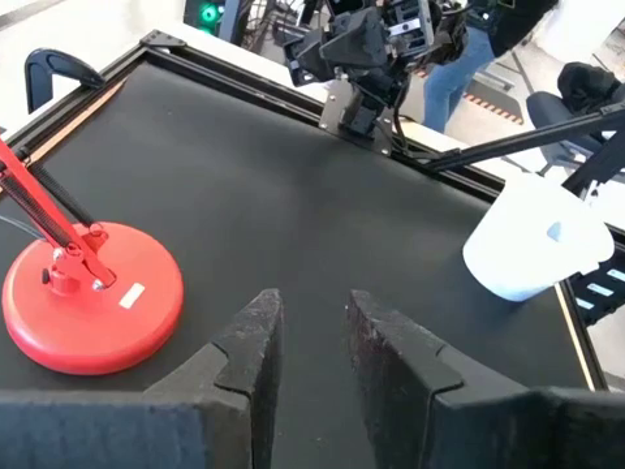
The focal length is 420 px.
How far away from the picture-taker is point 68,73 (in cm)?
53.5

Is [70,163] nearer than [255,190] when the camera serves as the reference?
Yes

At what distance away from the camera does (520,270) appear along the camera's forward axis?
0.554 meters

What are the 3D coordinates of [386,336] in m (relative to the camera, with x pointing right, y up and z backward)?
(0.013, -0.019, -0.078)

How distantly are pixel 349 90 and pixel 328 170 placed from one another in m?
0.251

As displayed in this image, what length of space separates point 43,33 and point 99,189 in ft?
7.748

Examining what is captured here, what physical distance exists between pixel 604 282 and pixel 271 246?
68.1 centimetres

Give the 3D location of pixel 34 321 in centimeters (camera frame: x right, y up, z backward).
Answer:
(-22.0, -6.9, -31.5)

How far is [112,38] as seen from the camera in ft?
7.880

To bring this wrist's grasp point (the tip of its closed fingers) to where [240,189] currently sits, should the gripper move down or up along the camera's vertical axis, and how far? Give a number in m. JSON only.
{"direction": "up", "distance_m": 0.078}

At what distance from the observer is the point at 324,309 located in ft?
1.516

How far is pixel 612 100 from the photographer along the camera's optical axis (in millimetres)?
2416

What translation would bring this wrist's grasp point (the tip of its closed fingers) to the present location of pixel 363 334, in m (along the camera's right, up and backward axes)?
(0.009, -0.001, 0.019)

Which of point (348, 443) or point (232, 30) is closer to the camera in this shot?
point (348, 443)

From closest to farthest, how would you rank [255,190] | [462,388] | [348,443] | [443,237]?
[462,388] < [348,443] < [255,190] < [443,237]

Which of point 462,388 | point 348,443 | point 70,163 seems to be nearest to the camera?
point 462,388

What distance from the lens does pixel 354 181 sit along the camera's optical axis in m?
0.643

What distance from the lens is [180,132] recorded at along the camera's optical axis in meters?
0.576

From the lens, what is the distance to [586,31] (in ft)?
14.034

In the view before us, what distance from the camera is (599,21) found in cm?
419.5

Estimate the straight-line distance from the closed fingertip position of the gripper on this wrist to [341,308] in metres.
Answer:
0.369

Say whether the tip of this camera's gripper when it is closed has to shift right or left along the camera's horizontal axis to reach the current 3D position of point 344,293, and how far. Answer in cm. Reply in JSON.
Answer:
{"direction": "right", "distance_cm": 3.4}

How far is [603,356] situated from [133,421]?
2.490 meters

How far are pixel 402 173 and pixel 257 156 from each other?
0.253 m

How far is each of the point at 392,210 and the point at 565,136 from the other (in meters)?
0.287

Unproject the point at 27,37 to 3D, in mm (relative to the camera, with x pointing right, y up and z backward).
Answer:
(-1510, 1050, -2116)

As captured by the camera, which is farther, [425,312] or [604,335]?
[604,335]
